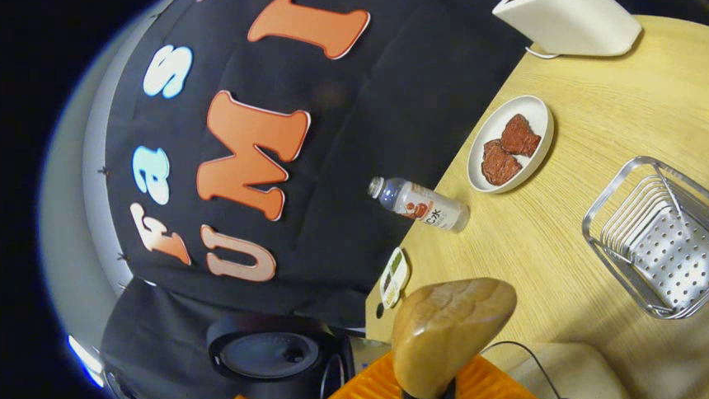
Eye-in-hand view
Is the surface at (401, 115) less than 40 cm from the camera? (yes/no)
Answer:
no
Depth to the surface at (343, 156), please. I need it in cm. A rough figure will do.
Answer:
I'd say 69 cm.
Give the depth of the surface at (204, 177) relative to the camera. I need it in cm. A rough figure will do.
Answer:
73 cm, roughly.
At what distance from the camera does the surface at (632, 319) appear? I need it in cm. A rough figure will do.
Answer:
It's roughly 10 cm from the lens.
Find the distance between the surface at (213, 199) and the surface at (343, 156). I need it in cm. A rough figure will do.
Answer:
Roughly 45 cm.
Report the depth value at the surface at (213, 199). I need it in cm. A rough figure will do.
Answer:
The depth is 77 cm.
